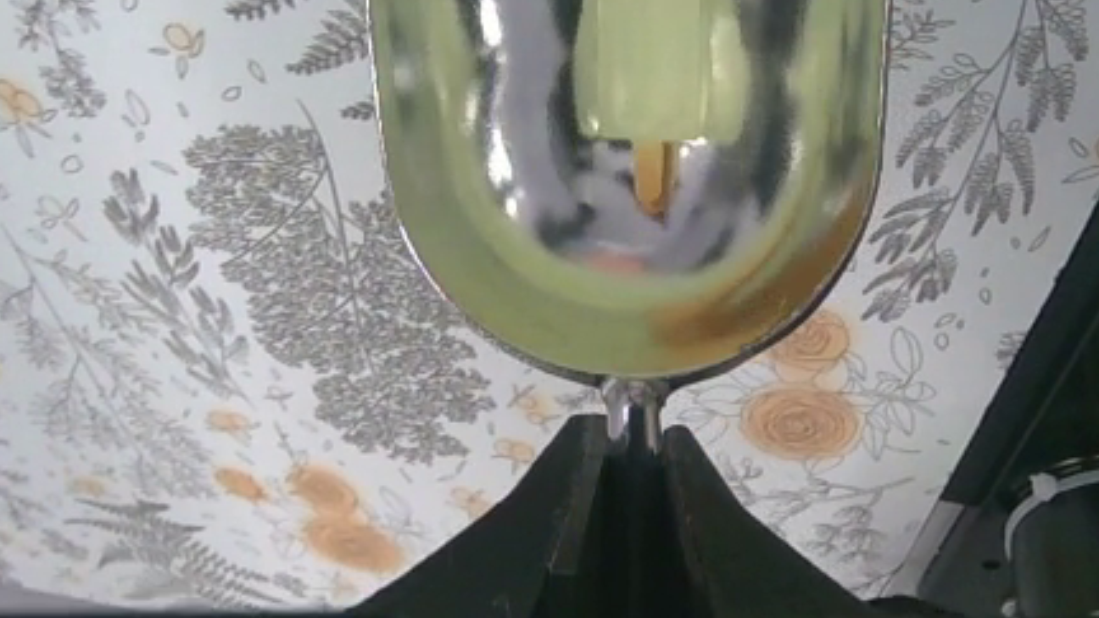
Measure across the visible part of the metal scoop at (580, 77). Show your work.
Real span ≈ 5.7 cm
Opposite edges: (377, 77), (881, 77)
Span in pixels = 881 - 377 = 504 px
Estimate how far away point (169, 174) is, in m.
0.297
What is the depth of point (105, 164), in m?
0.299
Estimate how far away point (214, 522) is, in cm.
44.9
